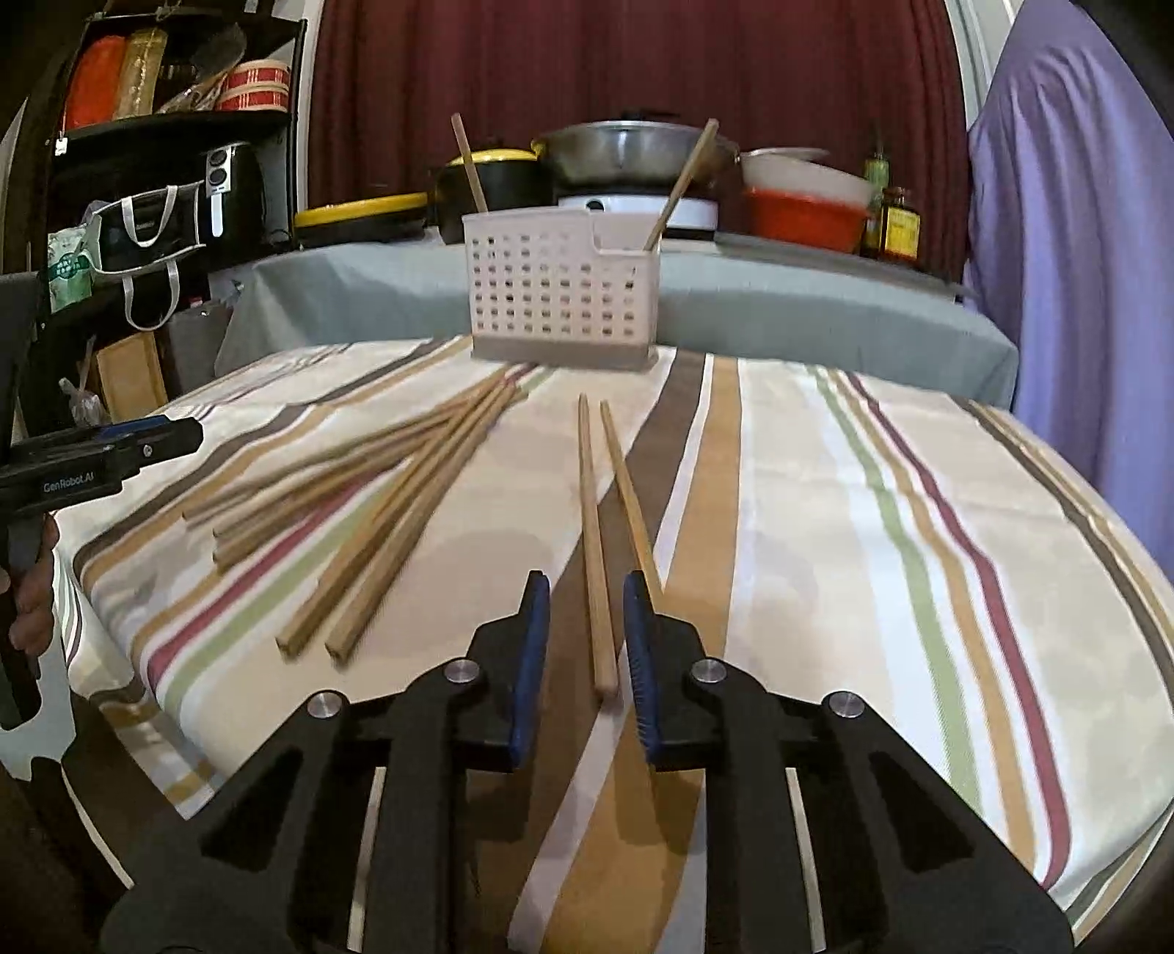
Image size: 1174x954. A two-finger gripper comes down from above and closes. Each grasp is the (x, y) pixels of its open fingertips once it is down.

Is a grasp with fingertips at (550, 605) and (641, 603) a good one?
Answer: Yes

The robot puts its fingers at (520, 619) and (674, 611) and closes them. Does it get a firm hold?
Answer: Yes

